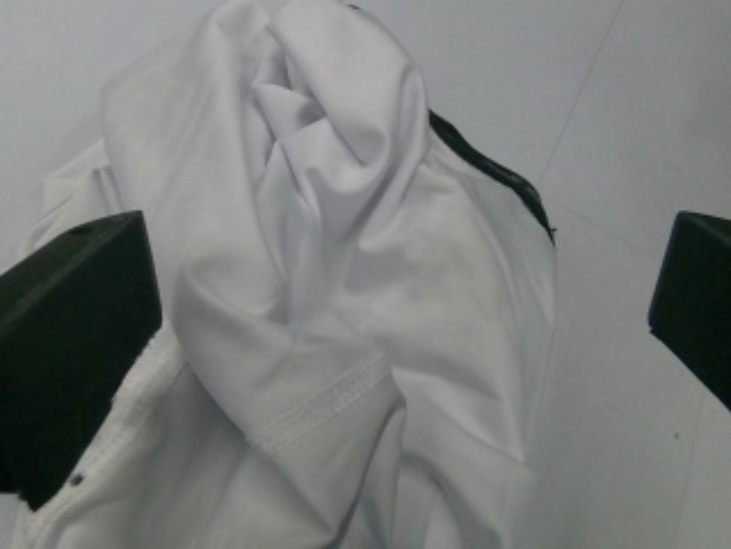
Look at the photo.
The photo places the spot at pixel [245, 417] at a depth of 10.2cm.
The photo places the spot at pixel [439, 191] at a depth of 15.0cm.
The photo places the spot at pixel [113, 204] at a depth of 15.5cm.
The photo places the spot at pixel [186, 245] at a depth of 11.0cm.
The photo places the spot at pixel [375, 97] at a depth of 14.9cm.
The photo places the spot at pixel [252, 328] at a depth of 10.4cm.
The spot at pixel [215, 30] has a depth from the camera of 15.5cm.
